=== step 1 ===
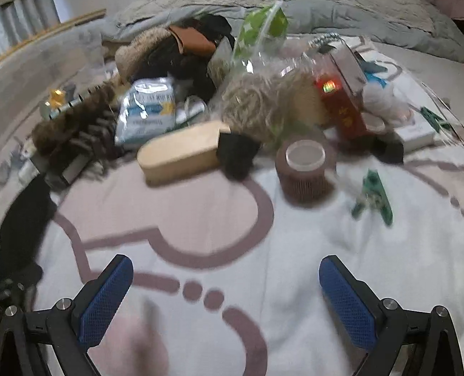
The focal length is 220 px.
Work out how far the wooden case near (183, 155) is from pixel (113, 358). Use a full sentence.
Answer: The distance of the wooden case near (183, 155) from pixel (113, 358) is about 166 mm.
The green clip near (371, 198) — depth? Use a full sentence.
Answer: In camera coordinates, the green clip near (371, 198) has a depth of 140 mm.
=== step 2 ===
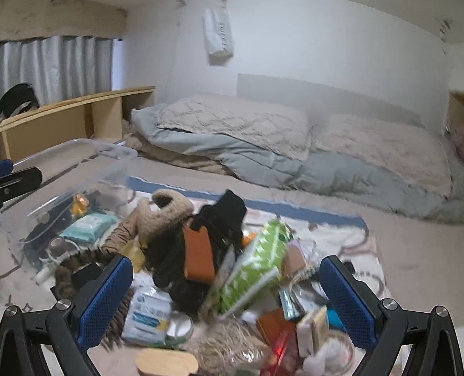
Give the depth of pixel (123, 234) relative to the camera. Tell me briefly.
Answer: The z-distance from the camera to pixel (123, 234) is 448 mm.
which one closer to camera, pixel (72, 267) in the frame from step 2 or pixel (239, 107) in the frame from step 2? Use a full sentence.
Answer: For pixel (72, 267) in the frame from step 2 versus pixel (239, 107) in the frame from step 2, closer to the camera is pixel (72, 267) in the frame from step 2.
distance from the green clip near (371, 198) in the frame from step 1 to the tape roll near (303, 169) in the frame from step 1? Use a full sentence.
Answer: The distance of the green clip near (371, 198) in the frame from step 1 from the tape roll near (303, 169) in the frame from step 1 is about 58 mm.
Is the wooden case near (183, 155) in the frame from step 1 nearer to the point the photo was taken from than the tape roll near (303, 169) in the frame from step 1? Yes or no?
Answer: No
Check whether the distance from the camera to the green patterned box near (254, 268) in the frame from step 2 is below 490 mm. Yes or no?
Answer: Yes
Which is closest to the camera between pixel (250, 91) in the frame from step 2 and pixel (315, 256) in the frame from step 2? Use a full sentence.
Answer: Of pixel (250, 91) in the frame from step 2 and pixel (315, 256) in the frame from step 2, the shallower in depth is pixel (315, 256) in the frame from step 2.
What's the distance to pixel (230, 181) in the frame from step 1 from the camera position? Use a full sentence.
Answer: Relative to the camera, pixel (230, 181) in the frame from step 1 sits at a depth of 181 mm.
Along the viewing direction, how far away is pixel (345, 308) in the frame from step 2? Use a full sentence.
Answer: Relative to the camera, pixel (345, 308) in the frame from step 2 sits at a depth of 79 mm.
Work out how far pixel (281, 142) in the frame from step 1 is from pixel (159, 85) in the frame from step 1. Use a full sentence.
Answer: The distance from pixel (281, 142) in the frame from step 1 to pixel (159, 85) in the frame from step 1 is 163 mm.
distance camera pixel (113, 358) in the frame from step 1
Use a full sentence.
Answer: The distance between the lens and pixel (113, 358) in the frame from step 1 is 92 mm.
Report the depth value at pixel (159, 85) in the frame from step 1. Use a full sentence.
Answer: The range from the camera to pixel (159, 85) in the frame from step 1 is 236 mm.
